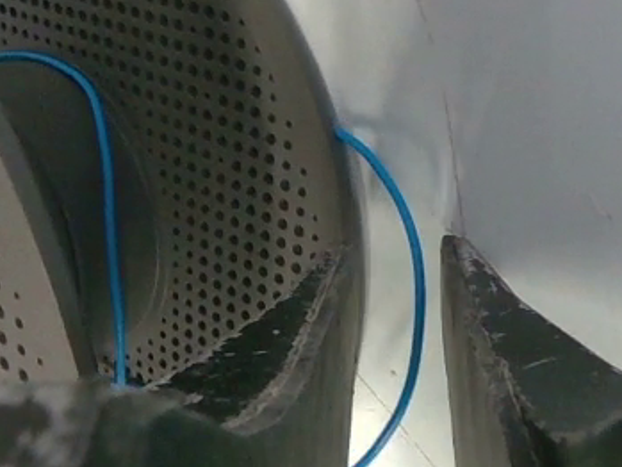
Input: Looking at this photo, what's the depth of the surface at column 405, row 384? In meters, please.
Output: 0.167
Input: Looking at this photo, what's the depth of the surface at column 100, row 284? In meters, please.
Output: 0.203
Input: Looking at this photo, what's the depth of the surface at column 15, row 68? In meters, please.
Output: 0.202
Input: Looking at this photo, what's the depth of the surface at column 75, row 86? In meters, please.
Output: 0.192
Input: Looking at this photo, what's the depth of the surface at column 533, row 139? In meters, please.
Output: 0.131
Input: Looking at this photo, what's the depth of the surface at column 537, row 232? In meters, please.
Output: 0.137
